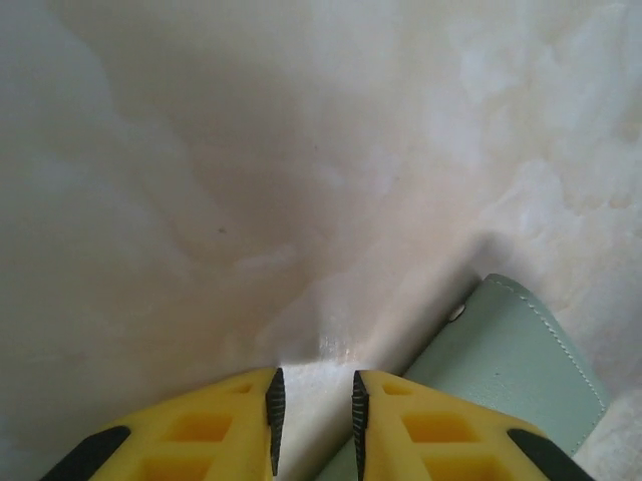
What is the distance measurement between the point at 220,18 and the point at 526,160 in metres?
0.094

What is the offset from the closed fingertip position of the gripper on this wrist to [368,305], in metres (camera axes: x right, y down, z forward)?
(0.013, -0.019, 0.007)

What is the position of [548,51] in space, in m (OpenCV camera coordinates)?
(0.062, -0.051, 0.104)

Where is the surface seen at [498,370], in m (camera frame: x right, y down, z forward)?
(0.051, 0.035, 0.109)

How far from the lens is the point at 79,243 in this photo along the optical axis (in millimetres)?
62

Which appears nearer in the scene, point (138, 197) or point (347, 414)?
point (138, 197)

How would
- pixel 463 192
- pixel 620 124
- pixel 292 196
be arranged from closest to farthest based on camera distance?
pixel 292 196, pixel 463 192, pixel 620 124

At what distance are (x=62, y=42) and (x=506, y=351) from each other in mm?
118

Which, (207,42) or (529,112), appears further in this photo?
(529,112)

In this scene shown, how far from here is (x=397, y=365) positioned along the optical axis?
116mm

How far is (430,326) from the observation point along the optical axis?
0.118 metres

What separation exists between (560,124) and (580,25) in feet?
0.086

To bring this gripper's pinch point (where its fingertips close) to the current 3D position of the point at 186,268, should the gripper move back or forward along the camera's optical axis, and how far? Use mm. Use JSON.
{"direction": "back", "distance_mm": 21}

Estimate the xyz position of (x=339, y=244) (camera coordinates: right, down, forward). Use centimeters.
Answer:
(0.6, 0.0, 8.9)

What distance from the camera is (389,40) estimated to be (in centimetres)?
7.8

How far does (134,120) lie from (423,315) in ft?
0.293

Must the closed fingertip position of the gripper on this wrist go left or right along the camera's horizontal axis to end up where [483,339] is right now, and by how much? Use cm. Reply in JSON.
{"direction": "right", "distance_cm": 4.5}

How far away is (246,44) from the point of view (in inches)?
2.56

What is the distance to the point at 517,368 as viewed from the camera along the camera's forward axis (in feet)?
0.363

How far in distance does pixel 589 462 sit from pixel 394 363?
0.821 feet

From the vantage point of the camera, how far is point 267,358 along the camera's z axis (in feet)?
0.294

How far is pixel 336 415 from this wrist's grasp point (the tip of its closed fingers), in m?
0.021

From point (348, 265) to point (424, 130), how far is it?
0.036 metres

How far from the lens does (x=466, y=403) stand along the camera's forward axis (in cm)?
7.2

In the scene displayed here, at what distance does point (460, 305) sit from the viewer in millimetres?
122

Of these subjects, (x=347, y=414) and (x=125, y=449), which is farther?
(x=347, y=414)

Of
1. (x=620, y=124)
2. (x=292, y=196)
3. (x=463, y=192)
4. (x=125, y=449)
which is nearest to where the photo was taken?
(x=125, y=449)
